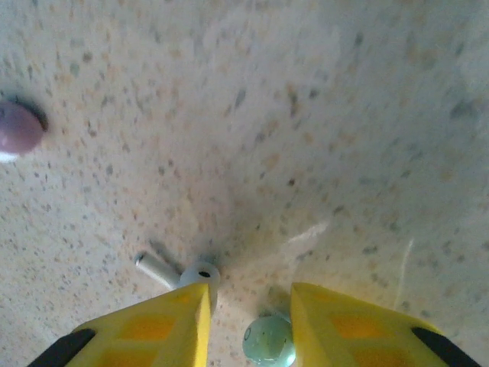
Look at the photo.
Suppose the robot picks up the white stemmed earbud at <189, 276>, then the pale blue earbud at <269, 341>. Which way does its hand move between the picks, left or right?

right

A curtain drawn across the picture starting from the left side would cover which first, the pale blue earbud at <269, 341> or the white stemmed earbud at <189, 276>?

the white stemmed earbud

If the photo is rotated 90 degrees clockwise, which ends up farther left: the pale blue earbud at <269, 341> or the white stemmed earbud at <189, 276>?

the pale blue earbud

